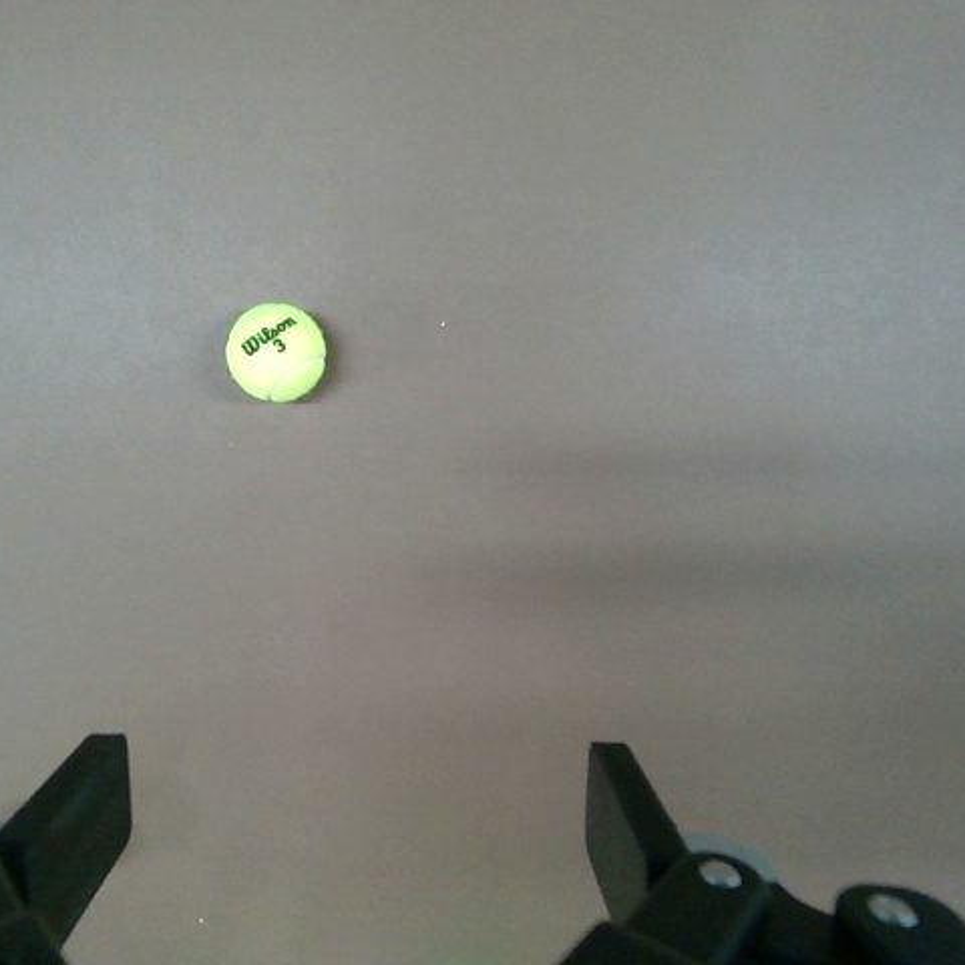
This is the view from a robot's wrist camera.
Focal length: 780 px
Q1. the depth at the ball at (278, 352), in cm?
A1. ~52.4 cm

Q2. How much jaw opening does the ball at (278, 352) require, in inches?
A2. ~2.7 in

